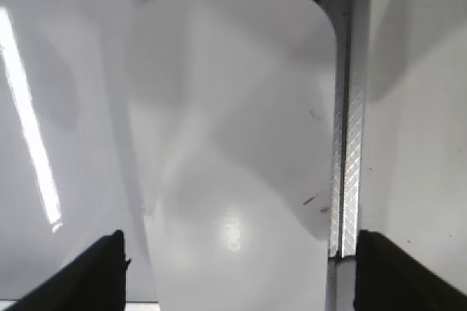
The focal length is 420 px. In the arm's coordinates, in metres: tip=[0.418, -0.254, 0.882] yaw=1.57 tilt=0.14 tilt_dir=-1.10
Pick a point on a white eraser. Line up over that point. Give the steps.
White eraser: pixel (235, 171)
Spot straight below the gripper: (243, 228)
Error right in the image ≈ -0.003 m
Error up in the image ≈ 0.020 m
Image right, in the arm's axes = (cos(yaw), sin(yaw)) = (cos(1.57), sin(1.57)) = (0.001, 1.000)
Image up, in the arm's axes = (-sin(yaw), cos(yaw)) = (-1.000, 0.001)
Move = error right × image right + error up × image up = -0.003 × (0.001, 1.000) + 0.020 × (-1.000, 0.001) = (-0.020, -0.003) m
Goal = tip + move = (0.418, -0.254) + (-0.020, -0.003) = (0.398, -0.257) m
Length of the move = √((-0.020)² + (-0.003)²) = 0.02022 m
Lined up before the move (within 0.02 m)? 0.02022 ≥ 0.02, so no
